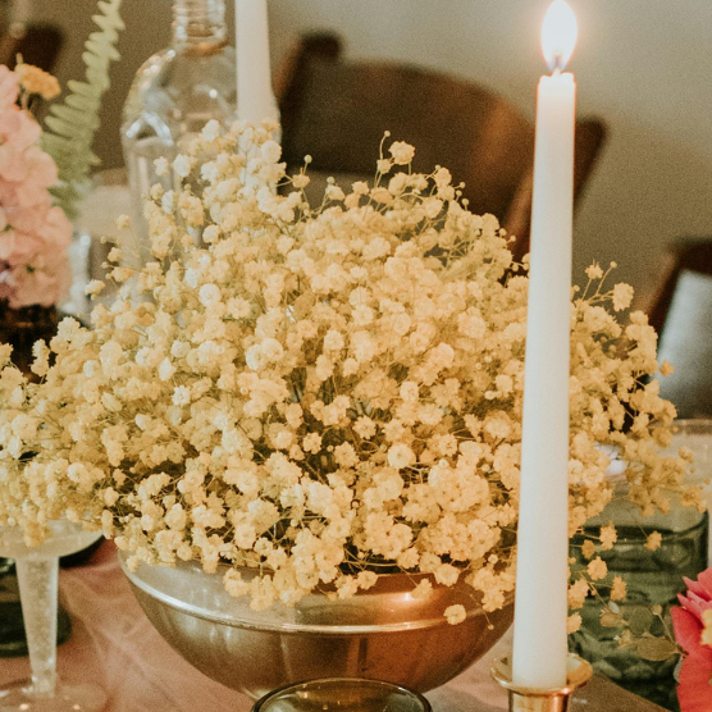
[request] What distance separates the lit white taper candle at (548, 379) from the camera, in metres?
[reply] 0.837 m
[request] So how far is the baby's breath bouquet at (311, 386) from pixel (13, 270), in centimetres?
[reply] 36.0 cm
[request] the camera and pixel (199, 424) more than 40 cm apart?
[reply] Yes
